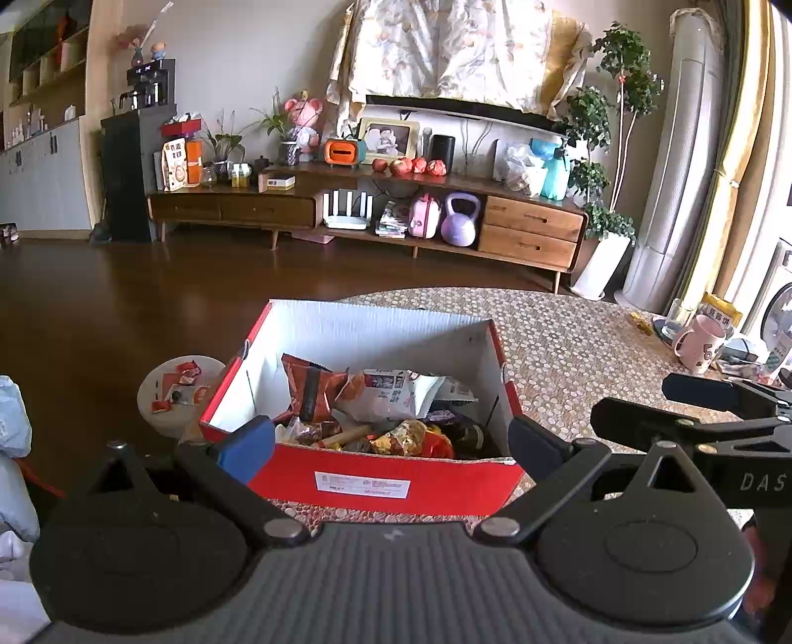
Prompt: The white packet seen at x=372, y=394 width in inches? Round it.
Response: 2 inches

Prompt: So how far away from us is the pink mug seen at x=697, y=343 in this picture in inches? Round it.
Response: 21 inches

